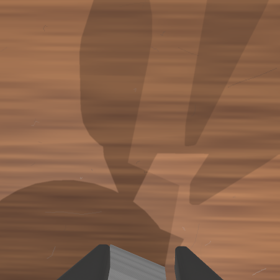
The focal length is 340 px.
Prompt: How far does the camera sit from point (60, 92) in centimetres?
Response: around 15.0 cm

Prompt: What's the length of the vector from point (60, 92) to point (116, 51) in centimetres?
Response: around 3.0 cm

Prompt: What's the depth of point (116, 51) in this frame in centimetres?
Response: around 14.6 cm

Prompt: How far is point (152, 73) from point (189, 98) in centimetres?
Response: around 1.9 cm

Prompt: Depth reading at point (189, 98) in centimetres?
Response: around 15.0 cm

